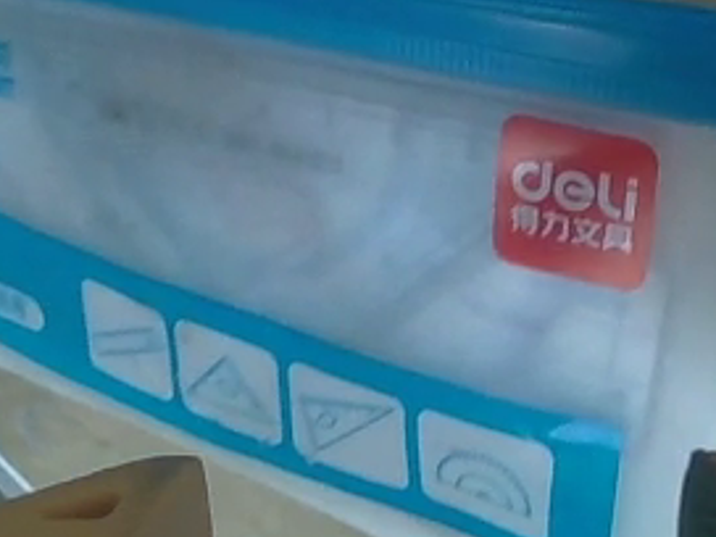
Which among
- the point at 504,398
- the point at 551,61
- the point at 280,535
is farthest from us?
the point at 280,535

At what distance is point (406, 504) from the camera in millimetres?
147

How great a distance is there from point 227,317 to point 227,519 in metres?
0.047

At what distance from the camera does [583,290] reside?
11.7 cm

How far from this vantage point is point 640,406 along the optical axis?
0.392 ft

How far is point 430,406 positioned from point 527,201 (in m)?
0.033

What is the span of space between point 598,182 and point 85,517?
60 mm

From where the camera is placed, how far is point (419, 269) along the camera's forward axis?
12.8cm

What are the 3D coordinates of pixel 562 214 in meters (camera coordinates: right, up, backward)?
(0.023, 0.006, -0.114)

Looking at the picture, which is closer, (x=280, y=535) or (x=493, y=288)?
(x=493, y=288)

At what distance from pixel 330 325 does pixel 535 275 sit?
0.032 metres

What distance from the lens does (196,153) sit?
14.3 cm

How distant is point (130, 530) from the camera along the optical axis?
80mm

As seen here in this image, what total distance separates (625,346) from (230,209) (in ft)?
0.185

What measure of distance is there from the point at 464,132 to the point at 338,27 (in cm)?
2.0

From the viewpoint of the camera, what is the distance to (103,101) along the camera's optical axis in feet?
0.490

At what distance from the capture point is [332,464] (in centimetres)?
15.0

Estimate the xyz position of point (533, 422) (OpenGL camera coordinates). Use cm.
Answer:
(2.1, -1.8, -12.8)

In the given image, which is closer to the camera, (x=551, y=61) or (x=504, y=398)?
(x=551, y=61)

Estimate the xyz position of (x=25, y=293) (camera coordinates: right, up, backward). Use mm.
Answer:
(-54, -4, -177)

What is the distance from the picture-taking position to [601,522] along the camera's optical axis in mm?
129

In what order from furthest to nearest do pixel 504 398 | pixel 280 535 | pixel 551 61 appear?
pixel 280 535
pixel 504 398
pixel 551 61

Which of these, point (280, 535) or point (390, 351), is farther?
point (280, 535)
